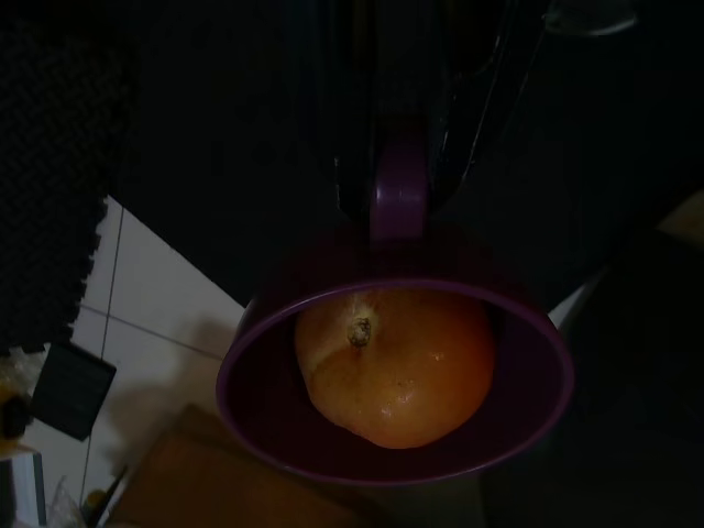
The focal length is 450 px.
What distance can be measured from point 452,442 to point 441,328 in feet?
0.136

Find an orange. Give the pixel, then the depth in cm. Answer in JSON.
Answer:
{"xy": [396, 364], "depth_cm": 11.1}

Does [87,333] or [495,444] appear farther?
[87,333]

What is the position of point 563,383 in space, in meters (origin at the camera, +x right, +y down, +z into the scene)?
(0.049, 0.029, 0.104)

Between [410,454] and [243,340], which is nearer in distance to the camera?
[243,340]

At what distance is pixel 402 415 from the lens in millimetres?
111

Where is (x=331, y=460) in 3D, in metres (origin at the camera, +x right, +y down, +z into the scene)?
(-0.006, 0.059, 0.131)

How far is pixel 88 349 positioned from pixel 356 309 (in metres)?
0.494

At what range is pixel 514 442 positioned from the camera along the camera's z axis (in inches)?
4.77

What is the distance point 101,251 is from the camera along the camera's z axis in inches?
17.09

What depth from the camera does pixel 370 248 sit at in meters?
0.089

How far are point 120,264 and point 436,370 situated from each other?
0.407 metres

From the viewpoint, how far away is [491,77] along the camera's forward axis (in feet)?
0.210

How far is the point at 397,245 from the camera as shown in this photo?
88 mm

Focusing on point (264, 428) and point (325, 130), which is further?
point (264, 428)

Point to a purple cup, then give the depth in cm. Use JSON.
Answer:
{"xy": [517, 422], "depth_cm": 12.2}

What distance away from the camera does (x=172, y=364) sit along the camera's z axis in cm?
48.6

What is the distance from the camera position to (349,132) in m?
0.069
